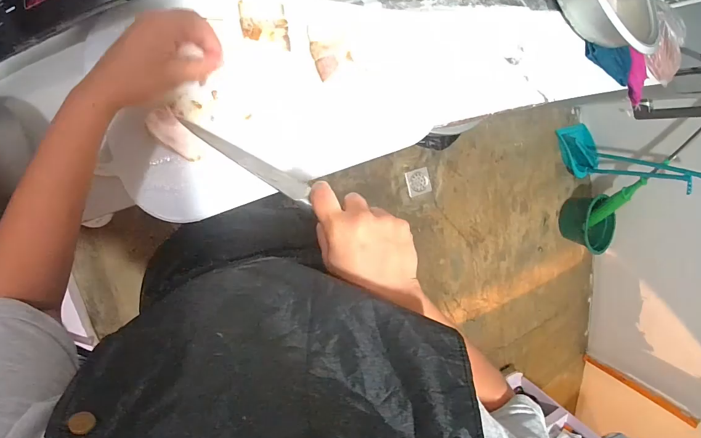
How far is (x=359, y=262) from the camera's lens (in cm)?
30.1

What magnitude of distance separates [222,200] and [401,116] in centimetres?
21.8

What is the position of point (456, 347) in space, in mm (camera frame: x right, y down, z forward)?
(77, 87, 245)

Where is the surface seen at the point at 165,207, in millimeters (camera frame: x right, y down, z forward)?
(-188, -12, 353)

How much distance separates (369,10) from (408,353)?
36.2 centimetres

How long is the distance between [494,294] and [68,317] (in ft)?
5.439

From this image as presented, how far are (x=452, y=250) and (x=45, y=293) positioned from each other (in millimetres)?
1377

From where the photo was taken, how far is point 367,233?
1.014 feet

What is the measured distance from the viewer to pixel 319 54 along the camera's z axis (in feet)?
1.233

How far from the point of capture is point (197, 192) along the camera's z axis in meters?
0.362

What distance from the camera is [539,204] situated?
1.531 metres

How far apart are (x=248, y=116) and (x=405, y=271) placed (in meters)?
0.218

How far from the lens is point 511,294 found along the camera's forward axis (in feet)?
5.087

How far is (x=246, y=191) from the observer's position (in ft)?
1.242

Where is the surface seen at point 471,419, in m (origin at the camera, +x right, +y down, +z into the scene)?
(0.078, 0.118, 0.197)

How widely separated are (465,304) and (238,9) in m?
1.415

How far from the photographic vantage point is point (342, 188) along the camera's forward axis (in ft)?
4.129

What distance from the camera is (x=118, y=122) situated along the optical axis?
0.324 meters
